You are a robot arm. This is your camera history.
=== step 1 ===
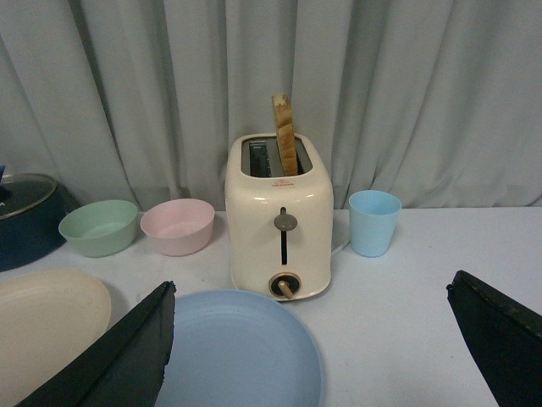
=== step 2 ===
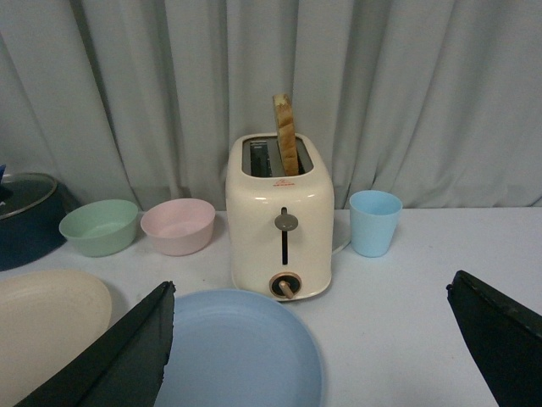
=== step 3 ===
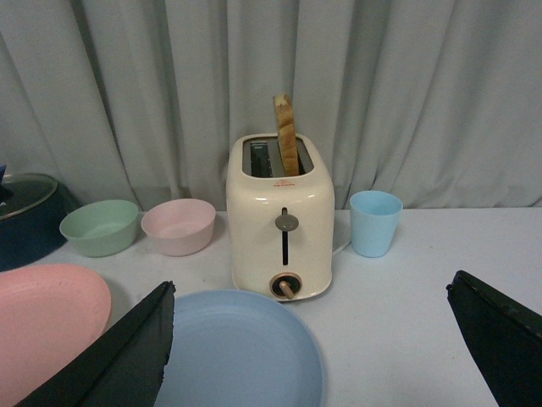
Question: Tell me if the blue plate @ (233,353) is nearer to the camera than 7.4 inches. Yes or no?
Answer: no

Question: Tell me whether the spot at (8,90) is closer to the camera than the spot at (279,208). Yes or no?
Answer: no

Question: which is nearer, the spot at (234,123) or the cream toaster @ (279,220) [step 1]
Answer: cream toaster @ (279,220)

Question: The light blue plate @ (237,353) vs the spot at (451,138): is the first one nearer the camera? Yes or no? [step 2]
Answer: yes

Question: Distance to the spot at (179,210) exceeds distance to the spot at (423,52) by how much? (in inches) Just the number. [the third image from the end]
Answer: 5.2

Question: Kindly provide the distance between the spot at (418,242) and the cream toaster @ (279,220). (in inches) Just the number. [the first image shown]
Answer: 12.0

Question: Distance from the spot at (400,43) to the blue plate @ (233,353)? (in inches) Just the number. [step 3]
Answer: 17.7

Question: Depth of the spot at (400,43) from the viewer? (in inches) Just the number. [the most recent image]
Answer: 17.9

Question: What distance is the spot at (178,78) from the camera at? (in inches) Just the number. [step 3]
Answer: 18.8

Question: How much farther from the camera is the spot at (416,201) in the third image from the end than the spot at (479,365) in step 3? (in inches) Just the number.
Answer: 21.3

